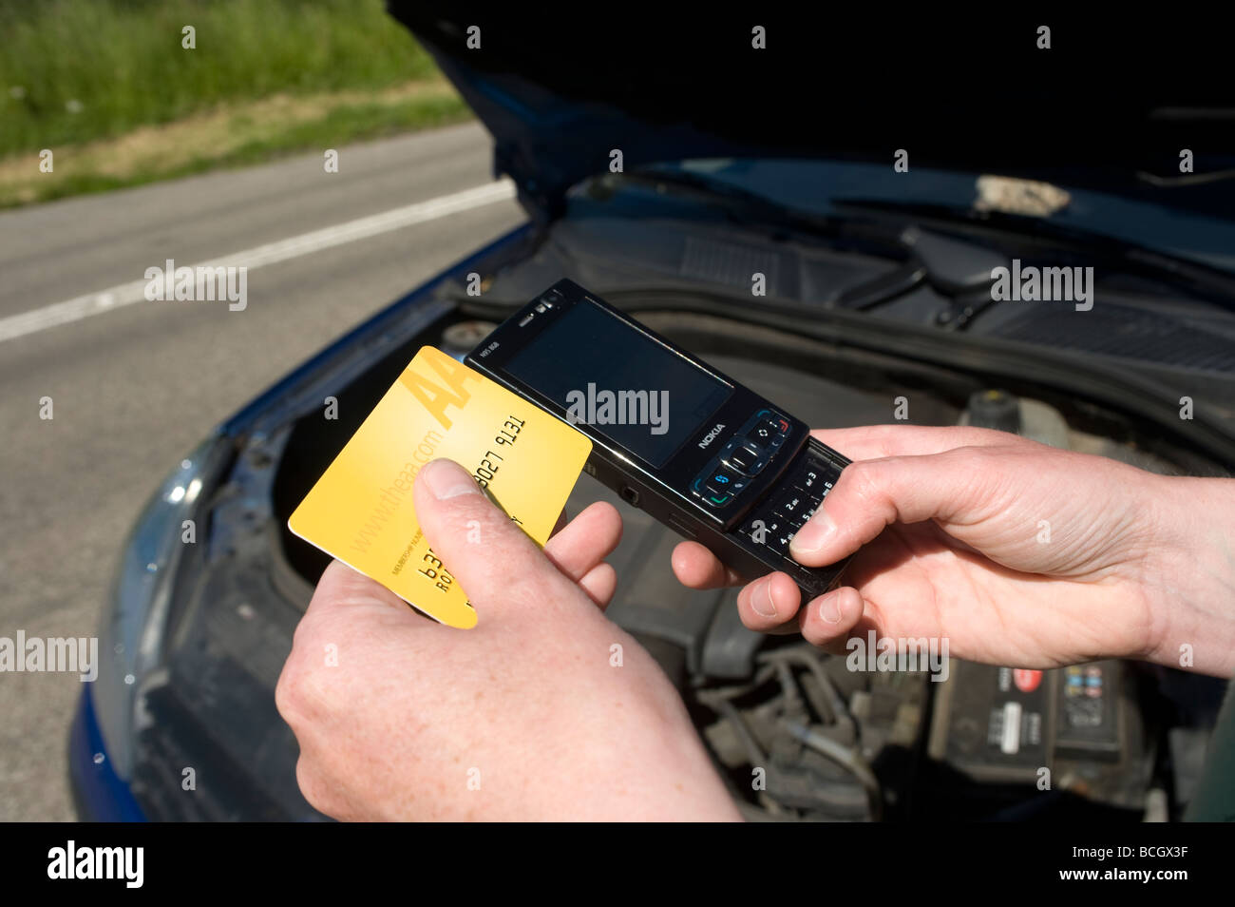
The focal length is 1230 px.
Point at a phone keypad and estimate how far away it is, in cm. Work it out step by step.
Position in the image: (790, 507)
Endpoints: (764, 545), (824, 461)
Apparent size = sqrt((824 - 764)^2 + (545 - 461)^2) = 103 px
True size: about 2.9 cm
Distance = focal length * true size / apparent size = 1230 * 2.9 / 103 = 34.6 cm
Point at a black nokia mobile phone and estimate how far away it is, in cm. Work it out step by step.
Position in the image: (670, 429)
Endpoints: (514, 314), (844, 563)
Apparent size = sqrt((844 - 514)^2 + (563 - 314)^2) = 413 px
True size: about 11.7 cm
Distance = focal length * true size / apparent size = 1230 * 11.7 / 413 = 34.8 cm
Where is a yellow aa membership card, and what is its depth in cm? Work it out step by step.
Position in the image: (419, 437)
Endpoints: (317, 547), (547, 413)
Apparent size = sqrt((547 - 317)^2 + (547 - 413)^2) = 266 px
True size: about 6.9 cm
Distance = focal length * true size / apparent size = 1230 * 6.9 / 266 = 31.9 cm
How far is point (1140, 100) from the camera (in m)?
0.480
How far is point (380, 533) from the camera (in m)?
0.312
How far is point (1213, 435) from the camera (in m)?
0.406
